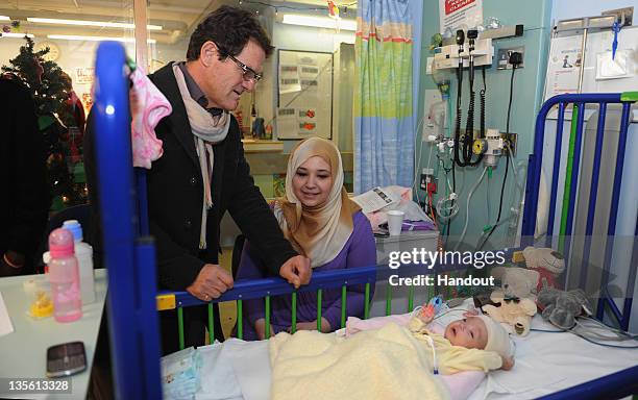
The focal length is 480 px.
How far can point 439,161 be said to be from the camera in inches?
129

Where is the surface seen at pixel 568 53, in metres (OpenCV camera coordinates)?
(1.21, -0.71, 2.32)

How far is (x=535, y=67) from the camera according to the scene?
2506mm

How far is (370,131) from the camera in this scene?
130 inches

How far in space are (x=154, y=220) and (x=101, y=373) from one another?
1.71 ft

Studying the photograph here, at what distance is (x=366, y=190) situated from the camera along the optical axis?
3.34 m

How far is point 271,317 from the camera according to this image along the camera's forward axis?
2.02 m

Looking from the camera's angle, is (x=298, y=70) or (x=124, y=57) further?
(x=298, y=70)

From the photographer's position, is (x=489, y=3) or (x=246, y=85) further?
(x=489, y=3)

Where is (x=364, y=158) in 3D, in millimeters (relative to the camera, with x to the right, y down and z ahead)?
(313, -285, 3312)

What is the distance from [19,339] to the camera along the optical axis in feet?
3.85

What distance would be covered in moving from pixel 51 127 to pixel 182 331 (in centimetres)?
218

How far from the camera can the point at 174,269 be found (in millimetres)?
1549

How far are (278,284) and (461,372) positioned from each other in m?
0.67

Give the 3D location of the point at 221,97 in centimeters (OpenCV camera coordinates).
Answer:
(-34, -36, 167)

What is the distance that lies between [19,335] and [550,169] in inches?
93.3

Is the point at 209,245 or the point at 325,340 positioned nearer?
the point at 325,340

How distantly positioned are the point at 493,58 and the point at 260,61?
1.64m

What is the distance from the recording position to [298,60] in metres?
3.96

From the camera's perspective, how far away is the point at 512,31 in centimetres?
256

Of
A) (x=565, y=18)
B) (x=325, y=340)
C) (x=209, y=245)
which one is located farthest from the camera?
(x=565, y=18)

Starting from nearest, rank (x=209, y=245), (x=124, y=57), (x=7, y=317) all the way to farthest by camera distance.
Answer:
1. (x=124, y=57)
2. (x=7, y=317)
3. (x=209, y=245)

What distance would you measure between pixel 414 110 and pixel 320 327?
2086 millimetres
